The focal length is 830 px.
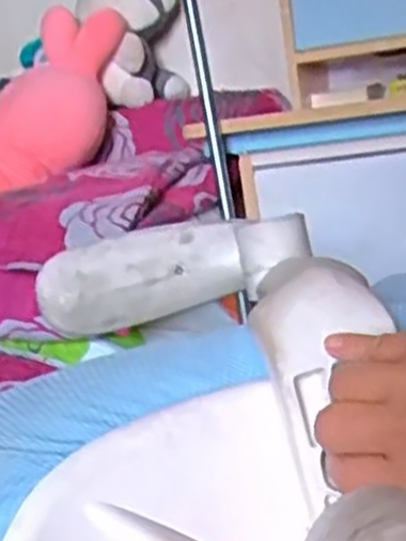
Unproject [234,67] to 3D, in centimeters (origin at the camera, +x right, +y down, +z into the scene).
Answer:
(6.9, -40.6, 179.2)

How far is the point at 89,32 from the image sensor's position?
1.687 m

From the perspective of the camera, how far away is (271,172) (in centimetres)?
112.2

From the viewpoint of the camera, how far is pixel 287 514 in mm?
384

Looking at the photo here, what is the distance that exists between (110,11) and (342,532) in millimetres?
1651

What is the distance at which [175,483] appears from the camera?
37.0cm

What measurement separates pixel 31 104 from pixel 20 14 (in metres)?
0.550

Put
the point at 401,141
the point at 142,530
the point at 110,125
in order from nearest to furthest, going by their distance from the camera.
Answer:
the point at 142,530 < the point at 401,141 < the point at 110,125

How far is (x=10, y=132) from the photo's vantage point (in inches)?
61.01

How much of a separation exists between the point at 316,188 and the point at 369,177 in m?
0.073

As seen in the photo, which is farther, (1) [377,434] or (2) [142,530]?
(2) [142,530]

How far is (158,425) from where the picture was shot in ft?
1.216

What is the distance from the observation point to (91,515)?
1.164ft

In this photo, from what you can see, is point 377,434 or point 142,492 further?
point 142,492

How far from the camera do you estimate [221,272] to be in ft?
1.957

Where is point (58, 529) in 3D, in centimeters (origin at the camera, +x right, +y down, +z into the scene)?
(-6.1, 10.9, 34.9)

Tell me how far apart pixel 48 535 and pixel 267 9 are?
144.9 cm

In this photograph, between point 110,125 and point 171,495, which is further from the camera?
point 110,125

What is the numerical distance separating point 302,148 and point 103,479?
31.49 inches

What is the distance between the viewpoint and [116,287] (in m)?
0.585

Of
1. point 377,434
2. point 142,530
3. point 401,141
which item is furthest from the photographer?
point 401,141

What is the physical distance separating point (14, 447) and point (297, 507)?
0.132 meters

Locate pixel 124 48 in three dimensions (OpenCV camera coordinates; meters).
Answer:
(-0.143, -0.415, 1.709)
